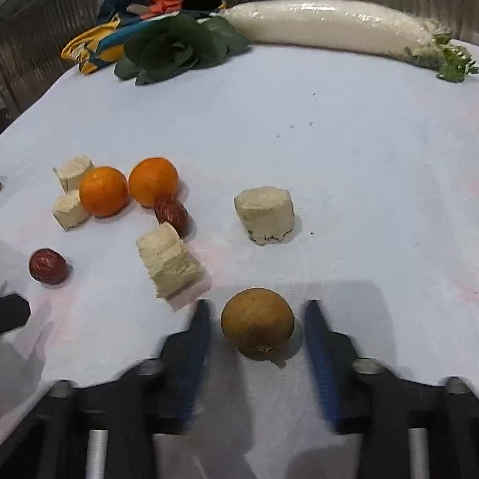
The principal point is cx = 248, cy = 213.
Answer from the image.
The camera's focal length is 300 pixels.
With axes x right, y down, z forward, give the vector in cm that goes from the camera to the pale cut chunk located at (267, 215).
[0.7, -0.8, 14.4]
